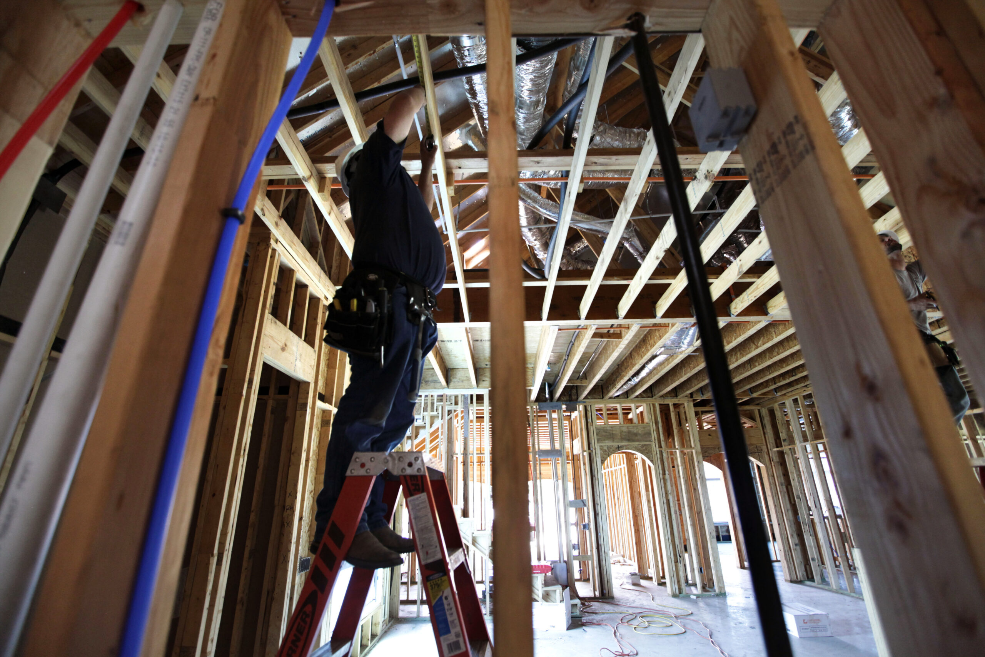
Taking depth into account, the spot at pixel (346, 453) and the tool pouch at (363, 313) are 1.8 ft apart.
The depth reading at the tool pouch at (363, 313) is 6.8 ft.
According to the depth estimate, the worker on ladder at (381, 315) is 6.8 ft from the camera.
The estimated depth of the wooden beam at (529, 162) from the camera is 10.7 ft.
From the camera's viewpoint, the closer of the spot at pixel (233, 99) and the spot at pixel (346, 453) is the spot at pixel (233, 99).
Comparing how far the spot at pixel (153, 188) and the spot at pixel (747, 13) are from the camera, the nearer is the spot at pixel (153, 188).
